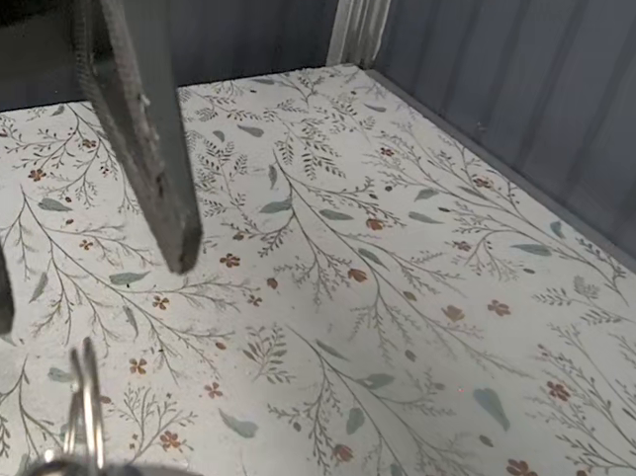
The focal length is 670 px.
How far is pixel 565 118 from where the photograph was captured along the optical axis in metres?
0.766

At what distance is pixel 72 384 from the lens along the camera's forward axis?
1.489 feet

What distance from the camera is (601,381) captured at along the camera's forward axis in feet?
1.921

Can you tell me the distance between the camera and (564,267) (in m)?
0.682

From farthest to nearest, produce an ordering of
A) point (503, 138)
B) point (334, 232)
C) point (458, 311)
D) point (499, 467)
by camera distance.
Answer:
point (503, 138)
point (334, 232)
point (458, 311)
point (499, 467)

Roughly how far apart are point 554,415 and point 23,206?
435mm

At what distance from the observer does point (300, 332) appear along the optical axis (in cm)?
54.5

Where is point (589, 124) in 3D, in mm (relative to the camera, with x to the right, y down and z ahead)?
(245, -110, 747)

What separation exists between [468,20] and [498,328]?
37.6cm

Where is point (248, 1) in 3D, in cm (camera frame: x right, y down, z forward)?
(-8.6, -28.1, 83.3)

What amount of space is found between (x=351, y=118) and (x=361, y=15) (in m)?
0.182

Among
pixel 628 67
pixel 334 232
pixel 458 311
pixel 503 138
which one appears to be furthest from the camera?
pixel 503 138

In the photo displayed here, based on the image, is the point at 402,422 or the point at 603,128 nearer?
the point at 402,422

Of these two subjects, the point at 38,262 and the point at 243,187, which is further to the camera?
the point at 243,187

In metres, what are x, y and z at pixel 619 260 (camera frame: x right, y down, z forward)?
(0.246, 0.009, 0.705)

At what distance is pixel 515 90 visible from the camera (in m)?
0.802

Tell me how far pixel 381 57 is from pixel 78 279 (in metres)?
0.579

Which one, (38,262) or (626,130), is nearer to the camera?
(38,262)

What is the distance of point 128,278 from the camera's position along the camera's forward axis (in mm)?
541

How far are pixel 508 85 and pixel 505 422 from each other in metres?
0.396

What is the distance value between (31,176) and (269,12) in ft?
1.306

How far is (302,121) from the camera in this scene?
0.790 meters

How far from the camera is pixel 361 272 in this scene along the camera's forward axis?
614 mm
